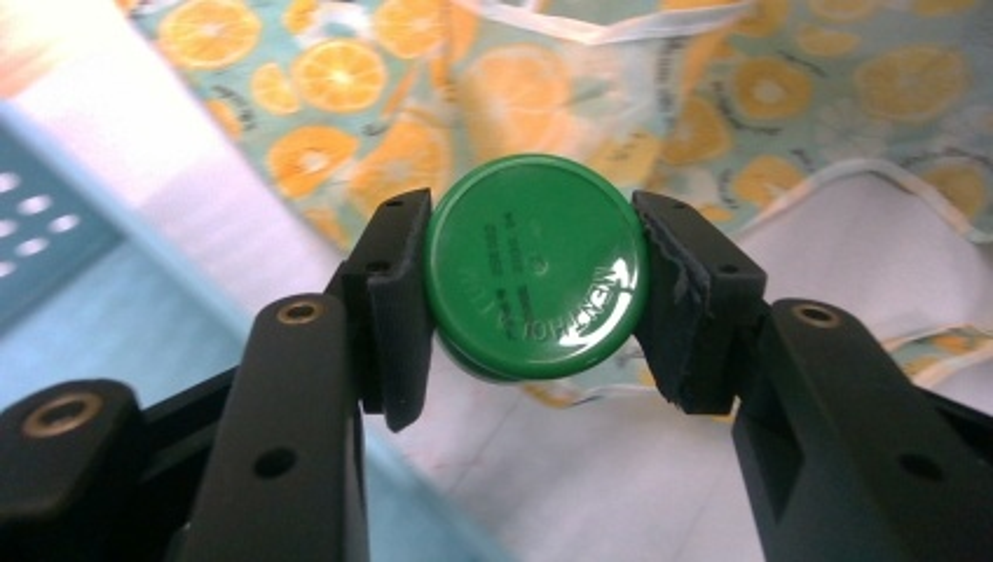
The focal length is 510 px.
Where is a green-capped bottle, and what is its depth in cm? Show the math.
Pixel: (535, 268)
Endpoints: (529, 154), (543, 379)
Apparent size = √((543 - 529)² + (379 - 154)²) = 225 px
Real size ≈ 3.6 cm
Depth = focal length × real size / apparent size = 510 × 3.6 / 225 = 8.2 cm
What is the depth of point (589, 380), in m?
0.235
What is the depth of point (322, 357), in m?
0.062
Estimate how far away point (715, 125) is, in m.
0.290
